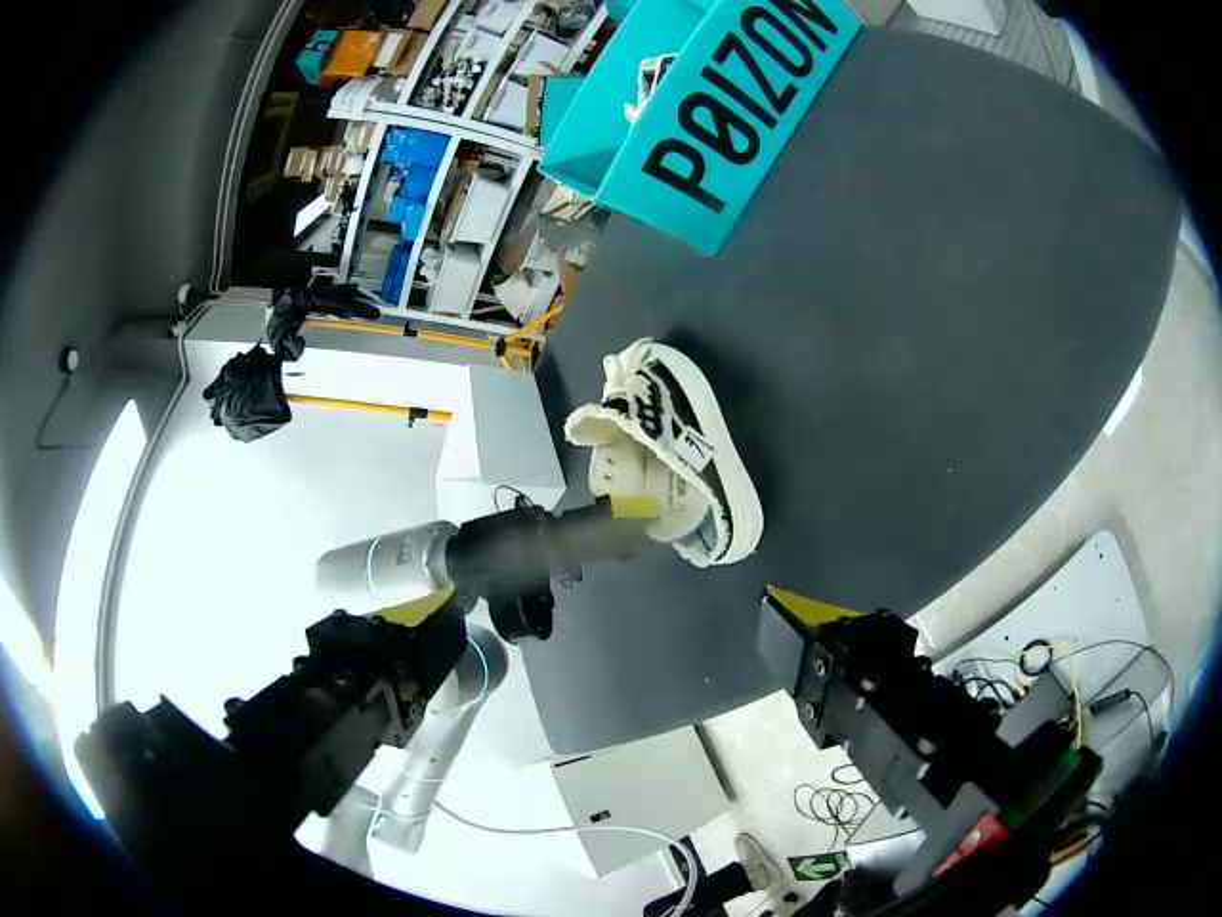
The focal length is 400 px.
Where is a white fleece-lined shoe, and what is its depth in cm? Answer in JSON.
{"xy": [659, 440], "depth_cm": 32.8}
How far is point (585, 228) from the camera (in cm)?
166.5
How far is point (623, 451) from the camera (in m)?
0.39
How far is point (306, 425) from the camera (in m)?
1.66
